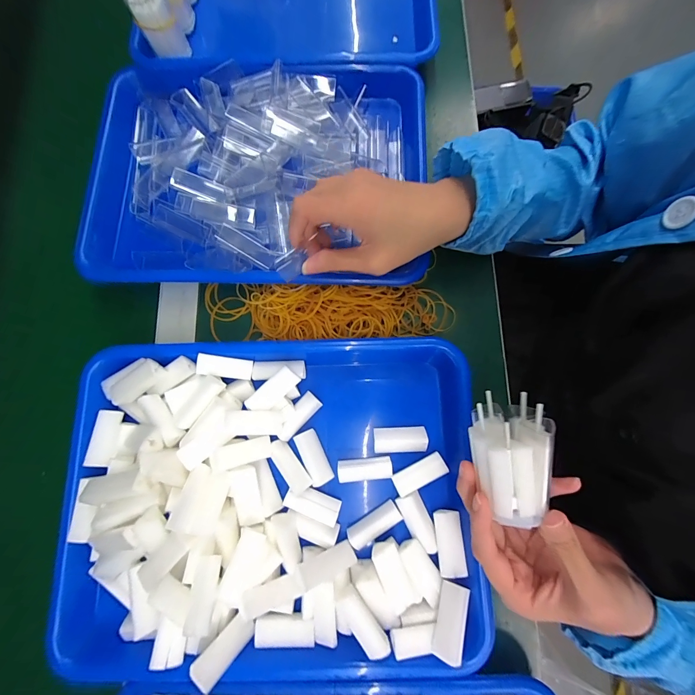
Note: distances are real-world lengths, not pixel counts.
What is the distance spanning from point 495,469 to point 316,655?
19.6 centimetres

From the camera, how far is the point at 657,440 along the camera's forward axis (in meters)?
0.183

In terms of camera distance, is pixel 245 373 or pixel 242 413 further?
pixel 245 373

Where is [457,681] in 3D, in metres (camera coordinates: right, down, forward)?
(0.079, 0.241, 0.226)

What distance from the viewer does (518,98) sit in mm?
613

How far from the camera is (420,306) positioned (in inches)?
12.15

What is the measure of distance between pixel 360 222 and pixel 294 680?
0.335m

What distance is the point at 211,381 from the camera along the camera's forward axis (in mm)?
275

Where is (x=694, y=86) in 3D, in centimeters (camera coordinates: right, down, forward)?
(23.7, -17.8, 21.5)

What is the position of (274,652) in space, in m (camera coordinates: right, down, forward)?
(-0.054, 0.228, 0.234)

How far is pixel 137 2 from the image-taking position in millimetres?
297

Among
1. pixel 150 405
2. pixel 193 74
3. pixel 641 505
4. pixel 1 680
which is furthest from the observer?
pixel 1 680

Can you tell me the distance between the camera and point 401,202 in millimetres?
239

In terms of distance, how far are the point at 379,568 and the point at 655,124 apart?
385 mm

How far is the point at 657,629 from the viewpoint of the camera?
0.652ft

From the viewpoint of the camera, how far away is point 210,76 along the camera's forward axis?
0.331 m

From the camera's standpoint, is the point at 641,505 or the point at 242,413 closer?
the point at 641,505

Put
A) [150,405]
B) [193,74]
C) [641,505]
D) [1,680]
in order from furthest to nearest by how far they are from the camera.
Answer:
[1,680] > [193,74] > [150,405] > [641,505]

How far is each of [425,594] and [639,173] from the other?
371 millimetres

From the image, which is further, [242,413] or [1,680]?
[1,680]

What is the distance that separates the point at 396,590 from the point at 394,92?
18.66 inches

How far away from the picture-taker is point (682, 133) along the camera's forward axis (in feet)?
0.709

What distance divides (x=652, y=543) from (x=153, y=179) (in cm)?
48.6
